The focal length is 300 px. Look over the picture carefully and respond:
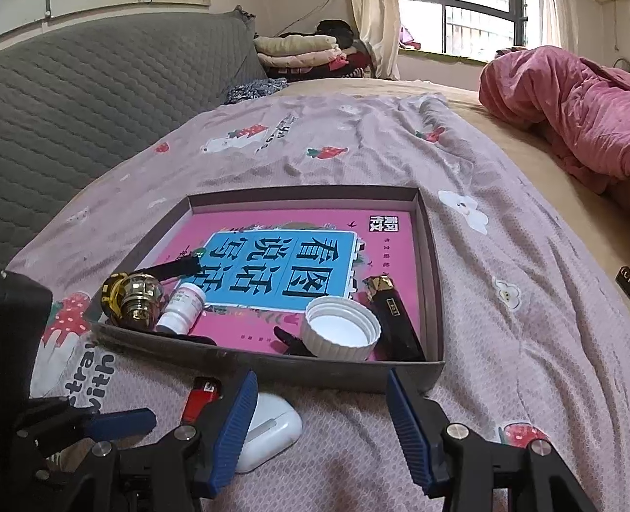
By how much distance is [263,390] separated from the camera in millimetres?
189

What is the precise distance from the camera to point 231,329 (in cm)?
22.3

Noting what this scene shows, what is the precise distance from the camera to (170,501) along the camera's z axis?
0.140 feet

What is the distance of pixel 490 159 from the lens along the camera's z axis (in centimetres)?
42.5

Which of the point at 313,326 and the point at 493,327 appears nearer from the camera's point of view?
the point at 313,326

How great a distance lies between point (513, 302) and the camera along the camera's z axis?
221 mm

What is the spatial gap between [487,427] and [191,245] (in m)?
0.341

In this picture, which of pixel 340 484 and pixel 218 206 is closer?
pixel 340 484

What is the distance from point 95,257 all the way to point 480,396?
0.471 m

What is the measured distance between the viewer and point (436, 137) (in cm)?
55.5

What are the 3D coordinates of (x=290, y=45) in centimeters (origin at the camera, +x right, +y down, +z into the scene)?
(-16.5, -136.1, 155.0)

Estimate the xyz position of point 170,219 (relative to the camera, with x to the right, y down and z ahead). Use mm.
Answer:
(-188, -52, 355)

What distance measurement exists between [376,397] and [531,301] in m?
0.173

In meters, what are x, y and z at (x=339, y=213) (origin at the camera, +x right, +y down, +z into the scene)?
(0.028, -0.050, 0.346)

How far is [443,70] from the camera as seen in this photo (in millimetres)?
2227

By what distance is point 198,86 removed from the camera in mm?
1088

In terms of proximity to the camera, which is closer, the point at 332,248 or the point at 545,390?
the point at 545,390

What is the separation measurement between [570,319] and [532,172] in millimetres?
411

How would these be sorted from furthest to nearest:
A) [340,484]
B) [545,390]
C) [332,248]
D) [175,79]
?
[175,79]
[332,248]
[545,390]
[340,484]

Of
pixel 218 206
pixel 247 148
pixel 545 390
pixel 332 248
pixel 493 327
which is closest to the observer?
pixel 545 390

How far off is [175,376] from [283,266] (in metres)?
0.139

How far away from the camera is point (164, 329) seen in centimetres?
20.3

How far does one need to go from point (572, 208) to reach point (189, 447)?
1.929 ft
